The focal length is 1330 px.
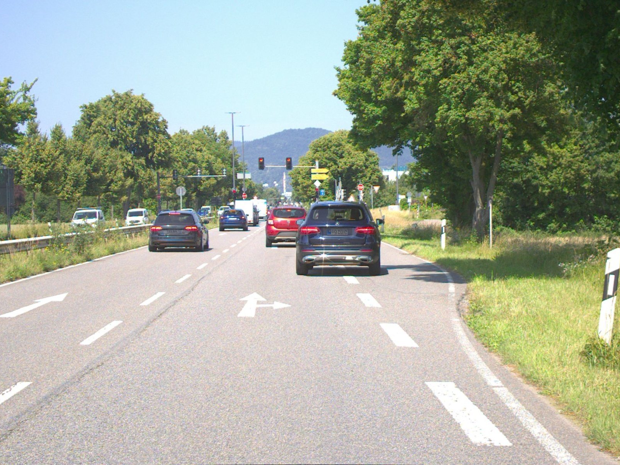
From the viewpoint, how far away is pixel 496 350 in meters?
14.4

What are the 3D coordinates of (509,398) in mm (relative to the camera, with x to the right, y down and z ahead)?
(1604, 1325, 10708)

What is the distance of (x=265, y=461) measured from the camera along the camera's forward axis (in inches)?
315

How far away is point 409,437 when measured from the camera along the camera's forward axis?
8808mm

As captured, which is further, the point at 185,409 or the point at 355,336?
the point at 355,336

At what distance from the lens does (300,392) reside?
35.8ft

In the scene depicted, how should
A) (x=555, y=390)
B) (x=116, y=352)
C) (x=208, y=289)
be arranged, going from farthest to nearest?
(x=208, y=289)
(x=116, y=352)
(x=555, y=390)

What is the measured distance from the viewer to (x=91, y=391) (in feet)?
35.9

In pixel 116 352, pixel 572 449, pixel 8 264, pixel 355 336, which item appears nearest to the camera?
pixel 572 449

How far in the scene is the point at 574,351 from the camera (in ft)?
42.7

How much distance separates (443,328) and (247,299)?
18.6 feet

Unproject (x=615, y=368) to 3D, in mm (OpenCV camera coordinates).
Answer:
(2695, 1190, 11747)

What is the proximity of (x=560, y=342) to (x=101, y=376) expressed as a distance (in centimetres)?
509

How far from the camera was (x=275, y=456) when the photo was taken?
813cm

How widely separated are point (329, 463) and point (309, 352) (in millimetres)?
6147

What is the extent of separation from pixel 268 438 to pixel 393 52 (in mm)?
36025

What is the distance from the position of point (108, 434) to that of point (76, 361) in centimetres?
422

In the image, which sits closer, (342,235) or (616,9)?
(616,9)

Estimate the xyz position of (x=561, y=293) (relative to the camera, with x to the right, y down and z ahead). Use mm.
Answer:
(4046, 975, 21373)

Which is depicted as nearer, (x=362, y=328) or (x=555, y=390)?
(x=555, y=390)

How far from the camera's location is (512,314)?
63.0 feet

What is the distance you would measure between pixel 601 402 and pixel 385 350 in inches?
177

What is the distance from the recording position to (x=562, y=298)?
20.8 metres
